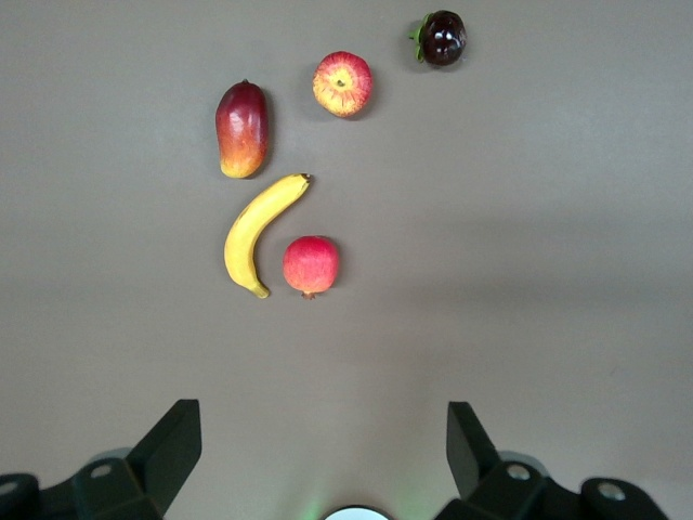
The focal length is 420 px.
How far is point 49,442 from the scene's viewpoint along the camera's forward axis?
28.03 inches

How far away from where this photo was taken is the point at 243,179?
598 mm

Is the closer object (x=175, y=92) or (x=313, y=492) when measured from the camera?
(x=175, y=92)

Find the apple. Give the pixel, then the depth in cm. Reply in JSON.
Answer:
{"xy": [342, 83], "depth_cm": 50.5}

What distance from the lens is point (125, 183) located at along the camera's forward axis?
0.61 metres

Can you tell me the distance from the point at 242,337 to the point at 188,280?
119 mm

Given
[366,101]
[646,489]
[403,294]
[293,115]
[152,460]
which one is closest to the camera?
[152,460]

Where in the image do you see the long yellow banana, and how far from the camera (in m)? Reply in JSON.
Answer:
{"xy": [258, 232], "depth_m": 0.583}

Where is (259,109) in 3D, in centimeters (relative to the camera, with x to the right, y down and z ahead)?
(-11.5, -19.6, 53.1)

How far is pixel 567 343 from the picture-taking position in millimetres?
625

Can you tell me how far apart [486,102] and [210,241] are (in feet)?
1.42

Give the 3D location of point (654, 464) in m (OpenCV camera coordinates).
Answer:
(0.484, 0.317, 0.662)

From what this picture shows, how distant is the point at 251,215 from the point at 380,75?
25.4cm

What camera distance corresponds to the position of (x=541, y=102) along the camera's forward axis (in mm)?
554

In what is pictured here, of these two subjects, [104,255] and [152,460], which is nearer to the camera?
[152,460]

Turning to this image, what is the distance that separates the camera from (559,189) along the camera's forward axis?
1.892ft

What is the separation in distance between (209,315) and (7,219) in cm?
33.5

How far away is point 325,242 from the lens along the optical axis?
567mm

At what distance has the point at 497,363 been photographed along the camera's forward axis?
2.095ft
